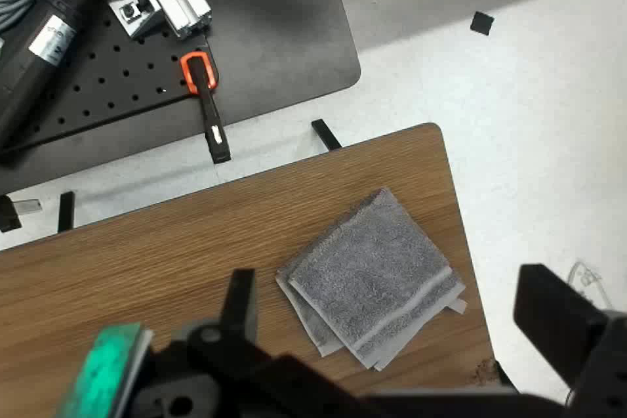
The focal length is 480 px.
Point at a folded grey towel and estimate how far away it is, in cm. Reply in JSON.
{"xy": [374, 275], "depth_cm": 62.0}
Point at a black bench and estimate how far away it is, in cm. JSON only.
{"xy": [288, 73], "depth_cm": 53.8}
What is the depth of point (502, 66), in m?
1.286
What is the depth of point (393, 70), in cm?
126.5
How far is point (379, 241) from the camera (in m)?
0.615
